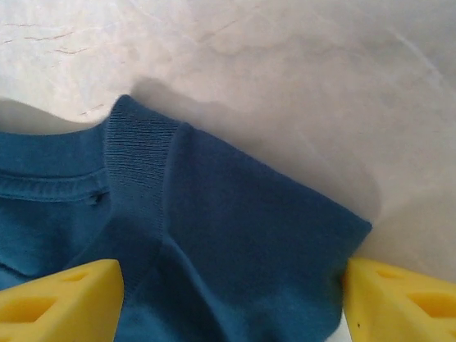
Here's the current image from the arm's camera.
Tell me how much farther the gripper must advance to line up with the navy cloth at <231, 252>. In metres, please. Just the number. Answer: 0.007
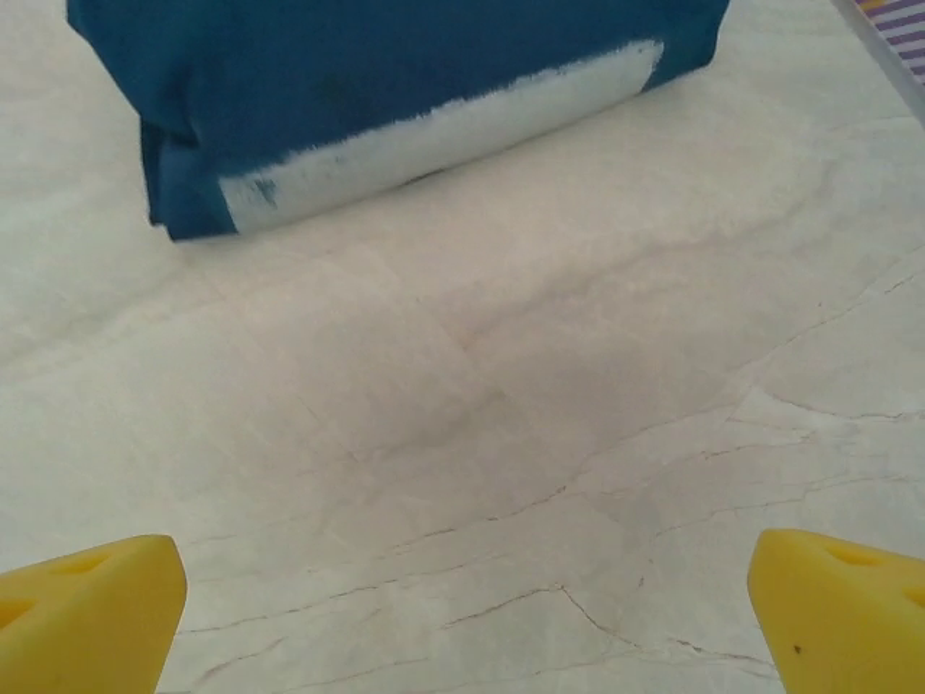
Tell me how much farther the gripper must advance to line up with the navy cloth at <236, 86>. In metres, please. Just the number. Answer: 0.161
